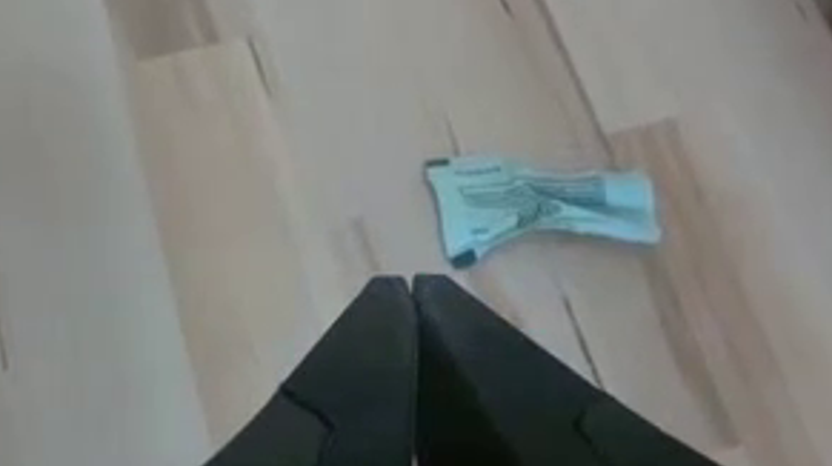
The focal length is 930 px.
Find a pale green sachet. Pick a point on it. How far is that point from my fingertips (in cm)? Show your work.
Where the fingertips would meet: pixel (411, 309), depth ~ 10.9 cm
Pale green sachet: pixel (504, 201), depth ~ 25.3 cm
Forward = object depth - fingertip depth = 25.3 - 10.9 = 14.4 cm
Right of the fingertips ~ 4.0 cm
Down from the fingertips ~ -0.5 cm
Straight-line distance = sqrt(forward**2 + right**2 + down**2) = sqrt(14.4**2 + 4.0**2 + (-0.5)**2) = 15.0 cm
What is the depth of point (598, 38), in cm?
28.3
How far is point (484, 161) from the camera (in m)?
0.260
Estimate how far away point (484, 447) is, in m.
0.073
